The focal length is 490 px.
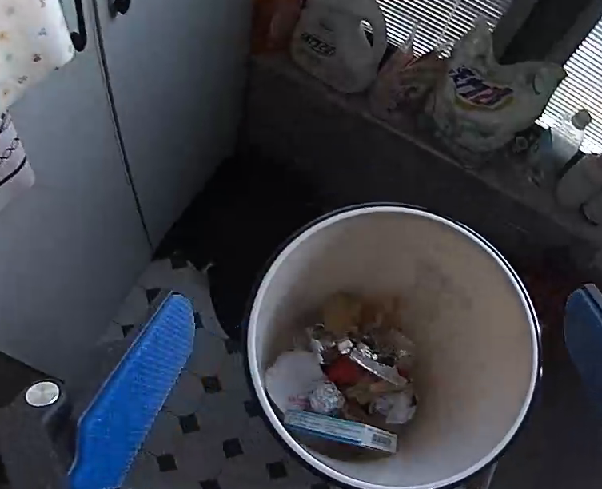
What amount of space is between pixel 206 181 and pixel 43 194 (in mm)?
572

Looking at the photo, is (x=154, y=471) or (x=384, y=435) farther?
(x=154, y=471)

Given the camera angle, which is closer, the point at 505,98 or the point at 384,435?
the point at 384,435

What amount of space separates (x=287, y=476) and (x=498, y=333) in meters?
0.69

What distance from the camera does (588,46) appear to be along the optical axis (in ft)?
2.13

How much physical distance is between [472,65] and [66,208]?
0.63 meters

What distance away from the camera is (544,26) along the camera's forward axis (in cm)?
66.5

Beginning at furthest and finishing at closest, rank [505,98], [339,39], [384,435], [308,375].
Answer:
[339,39]
[505,98]
[308,375]
[384,435]

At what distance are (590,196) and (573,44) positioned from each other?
0.970ft

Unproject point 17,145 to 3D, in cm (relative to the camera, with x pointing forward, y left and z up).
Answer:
(39.5, 26.5, 7.8)

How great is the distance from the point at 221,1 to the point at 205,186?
0.57m

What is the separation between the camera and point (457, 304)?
18.75 inches

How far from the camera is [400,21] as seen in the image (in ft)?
2.65

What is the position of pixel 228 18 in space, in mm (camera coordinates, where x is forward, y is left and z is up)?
(695, 121, 341)

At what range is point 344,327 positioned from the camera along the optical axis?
589mm

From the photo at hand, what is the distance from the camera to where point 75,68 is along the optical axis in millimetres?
442

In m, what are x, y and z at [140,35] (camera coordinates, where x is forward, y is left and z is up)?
(0.514, 0.194, 0.232)

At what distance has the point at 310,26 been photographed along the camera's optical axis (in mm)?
783

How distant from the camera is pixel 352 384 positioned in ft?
1.86

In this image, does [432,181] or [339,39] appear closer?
[339,39]

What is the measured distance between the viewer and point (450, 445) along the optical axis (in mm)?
411

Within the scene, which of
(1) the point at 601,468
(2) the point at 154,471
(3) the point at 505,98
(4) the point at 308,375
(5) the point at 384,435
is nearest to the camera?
(5) the point at 384,435

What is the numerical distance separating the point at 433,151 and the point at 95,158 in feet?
1.89
